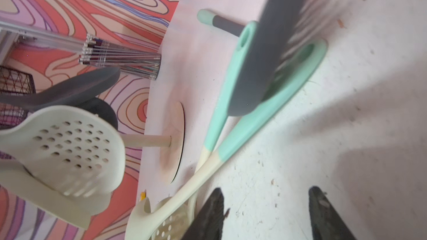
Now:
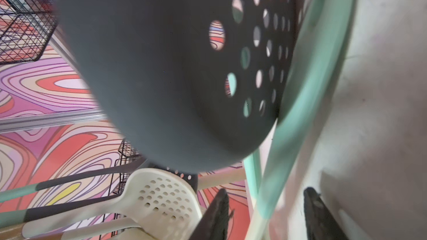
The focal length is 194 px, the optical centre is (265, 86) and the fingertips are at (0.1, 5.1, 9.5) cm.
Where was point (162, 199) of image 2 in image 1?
[70, 145]
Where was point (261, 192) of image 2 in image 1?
[217, 148]
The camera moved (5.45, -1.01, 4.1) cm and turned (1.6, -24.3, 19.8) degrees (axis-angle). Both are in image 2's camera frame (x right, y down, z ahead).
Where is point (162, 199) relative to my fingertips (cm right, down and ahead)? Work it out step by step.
Match in image 1: (70, 145)
Lens distortion: small
With the camera's turn undone = (70, 145) rotated by (-1.6, 24.3, -19.8) degrees = (212, 173)
Shift in x = 212 − 162 = 50 px
Pixels from centre = 212 − 265 = -53 px
Depth = (focal length × move right − pixels from centre × move ahead) ÷ shift = (194 × 5.45 − (-53) × 4.1) ÷ 50 = (1057.3 − (-217.3)) ÷ 50 = 1274.6 ÷ 50 = 25.5 cm
Right of the camera ≈ -13.4 cm
Down from the camera ≈ 13.8 cm
From the fingertips = (right, down, depth) − fingertips = (-13.4, 13.8, 25.5) − (0.1, 5.1, 9.5) = (-13.5, 8.7, 16.0) cm
Would the fingertips close on that exact spot? no
